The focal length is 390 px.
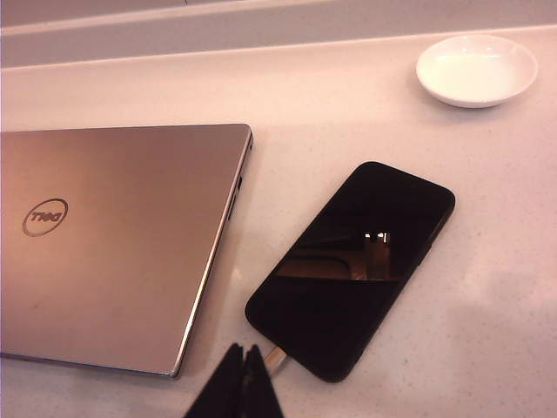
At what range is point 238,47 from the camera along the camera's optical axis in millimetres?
494

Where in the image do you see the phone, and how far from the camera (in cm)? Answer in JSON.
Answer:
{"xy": [352, 266], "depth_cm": 27.3}

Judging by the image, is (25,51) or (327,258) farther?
(25,51)

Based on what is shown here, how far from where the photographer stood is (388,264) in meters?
0.27

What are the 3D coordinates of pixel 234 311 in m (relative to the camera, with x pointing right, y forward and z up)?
(-0.034, 0.279, -0.073)

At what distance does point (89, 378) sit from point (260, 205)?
174 mm

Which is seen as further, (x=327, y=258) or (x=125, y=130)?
(x=125, y=130)

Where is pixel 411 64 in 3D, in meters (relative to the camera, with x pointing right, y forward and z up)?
(0.133, 0.415, 0.150)

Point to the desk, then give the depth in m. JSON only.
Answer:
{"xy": [486, 287], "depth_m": 0.258}

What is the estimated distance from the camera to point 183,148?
36.5 cm

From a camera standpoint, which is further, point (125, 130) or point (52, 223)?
point (125, 130)

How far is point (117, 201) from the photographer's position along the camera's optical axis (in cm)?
33.8

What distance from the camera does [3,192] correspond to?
14.66 inches

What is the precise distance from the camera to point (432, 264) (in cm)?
27.4

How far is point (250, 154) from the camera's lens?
0.37 meters

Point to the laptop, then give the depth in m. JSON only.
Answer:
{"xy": [113, 244], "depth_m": 0.308}

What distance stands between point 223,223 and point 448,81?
0.836 ft

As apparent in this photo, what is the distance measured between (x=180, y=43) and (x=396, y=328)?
430 mm

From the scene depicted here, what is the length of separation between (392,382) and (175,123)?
32.8 centimetres

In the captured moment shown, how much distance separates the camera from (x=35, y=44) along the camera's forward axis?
541 millimetres
